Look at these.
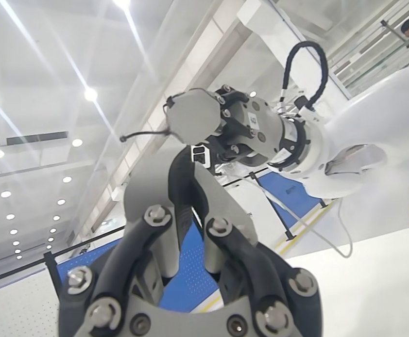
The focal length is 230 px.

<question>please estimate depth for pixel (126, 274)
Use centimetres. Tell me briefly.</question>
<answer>7.1 centimetres or so.</answer>
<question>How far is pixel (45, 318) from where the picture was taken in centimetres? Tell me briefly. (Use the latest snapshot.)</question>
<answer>Somewhere near 155.2 centimetres.</answer>
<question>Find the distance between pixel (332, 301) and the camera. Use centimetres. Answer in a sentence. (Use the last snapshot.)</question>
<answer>Pixel (332, 301) sits about 41.6 centimetres away.</answer>
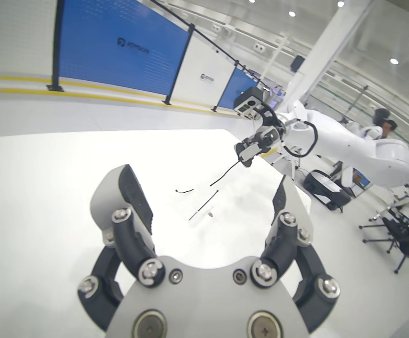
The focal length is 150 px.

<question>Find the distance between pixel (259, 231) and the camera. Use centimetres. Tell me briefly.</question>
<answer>Close to 39.1 centimetres.</answer>
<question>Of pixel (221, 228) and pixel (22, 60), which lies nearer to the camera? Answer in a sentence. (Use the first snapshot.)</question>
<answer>It looks like pixel (221, 228) is nearer.</answer>
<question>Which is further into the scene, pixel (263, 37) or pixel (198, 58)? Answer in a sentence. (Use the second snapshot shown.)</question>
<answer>Pixel (263, 37), it's more distant.</answer>
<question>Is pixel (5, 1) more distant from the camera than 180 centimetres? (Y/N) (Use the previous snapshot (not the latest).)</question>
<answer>Y.</answer>
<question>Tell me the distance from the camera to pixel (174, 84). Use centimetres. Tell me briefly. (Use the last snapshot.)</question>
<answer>Maybe 241.0 centimetres.</answer>
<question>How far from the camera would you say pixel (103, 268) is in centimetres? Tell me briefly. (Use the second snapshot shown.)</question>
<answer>Roughly 7.2 centimetres.</answer>
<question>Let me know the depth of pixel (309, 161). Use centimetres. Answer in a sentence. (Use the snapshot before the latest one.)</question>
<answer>It's roughly 27.2 centimetres from the lens.</answer>
